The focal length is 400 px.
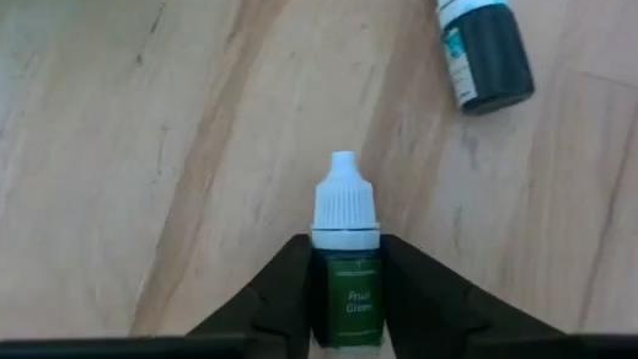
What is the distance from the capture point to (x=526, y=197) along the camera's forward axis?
11.3cm

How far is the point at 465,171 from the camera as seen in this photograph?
0.11m

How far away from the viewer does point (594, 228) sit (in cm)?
11.3

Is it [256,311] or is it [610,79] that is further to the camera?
[610,79]

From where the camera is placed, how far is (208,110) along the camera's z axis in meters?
0.11

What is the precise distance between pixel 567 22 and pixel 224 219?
4.52 inches

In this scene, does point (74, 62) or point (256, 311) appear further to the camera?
point (74, 62)

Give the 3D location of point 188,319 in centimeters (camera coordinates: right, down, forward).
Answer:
(-3.5, 3.8, 10.6)

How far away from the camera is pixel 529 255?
111 mm

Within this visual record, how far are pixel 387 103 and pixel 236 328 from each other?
77mm

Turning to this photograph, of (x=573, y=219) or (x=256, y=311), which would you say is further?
(x=573, y=219)

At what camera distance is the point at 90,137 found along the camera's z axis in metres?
0.11

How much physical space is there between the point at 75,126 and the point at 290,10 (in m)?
0.07

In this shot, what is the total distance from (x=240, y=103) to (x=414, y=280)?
67 mm

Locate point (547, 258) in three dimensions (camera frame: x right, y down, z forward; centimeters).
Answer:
(6.3, 2.2, 11.1)

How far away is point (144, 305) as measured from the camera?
0.11 m

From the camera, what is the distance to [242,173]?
0.11m
